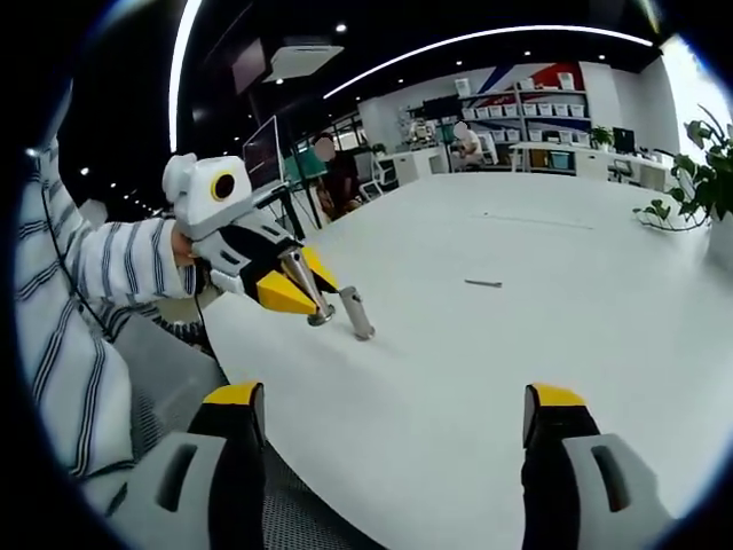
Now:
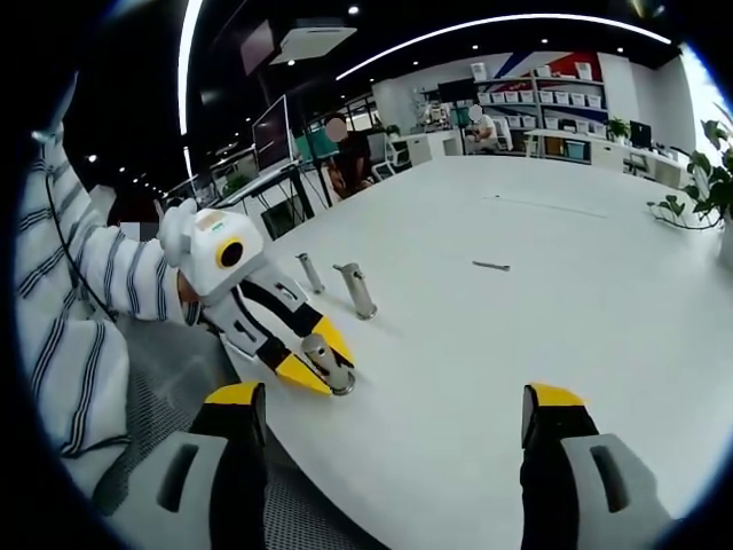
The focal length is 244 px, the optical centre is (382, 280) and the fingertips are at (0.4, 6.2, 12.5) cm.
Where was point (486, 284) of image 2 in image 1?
[479, 301]
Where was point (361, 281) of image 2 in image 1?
[359, 303]
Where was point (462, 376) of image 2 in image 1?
[460, 390]
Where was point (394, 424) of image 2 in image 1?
[396, 436]
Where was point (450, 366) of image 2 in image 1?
[449, 381]
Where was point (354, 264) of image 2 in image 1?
[352, 287]
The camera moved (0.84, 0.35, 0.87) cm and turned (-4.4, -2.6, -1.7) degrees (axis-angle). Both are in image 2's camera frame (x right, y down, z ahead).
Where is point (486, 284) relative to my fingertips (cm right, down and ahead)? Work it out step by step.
Match in image 1: (479, 301)
Lens distortion: small
Without the rotation = (479, 301) rotated by (4.4, 2.6, 1.7) degrees = (491, 286)
Parallax in x = 491 - 486 = 5 px, too small to triangulate
Estimated depth ~ 27.2 cm
Right of the camera ~ 12.4 cm
Down from the camera ~ 0.5 cm
Offset = (right, down, depth) - fingertips = (12.4, 0.5, 27.2) - (0.4, 6.2, 12.5) = (12.0, -5.7, 14.7) cm
Would the fingertips close on that exact spot? no
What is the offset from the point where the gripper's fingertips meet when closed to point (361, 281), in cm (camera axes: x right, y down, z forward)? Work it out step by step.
Match in image 1: (359, 303)
Lens distortion: small
Without the rotation = (359, 303) rotated by (4.4, 2.6, 1.7) degrees = (370, 284)
Parallax in x = 370 - 361 = 9 px, too small to triangulate
Estimated depth ~ 25.5 cm
Right of the camera = (x - centre x) * depth / focal length = (361 - 382) * 25.5 / 244 = -2.2 cm
Down from the camera = (y - centre y) * depth / focal length = (281 - 280) * 25.5 / 244 = 0.1 cm
Offset = (right, down, depth) - fingertips = (-2.2, 0.1, 25.5) - (0.4, 6.2, 12.5) = (-2.6, -6.1, 13.0) cm
Would the fingertips close on that exact spot? no
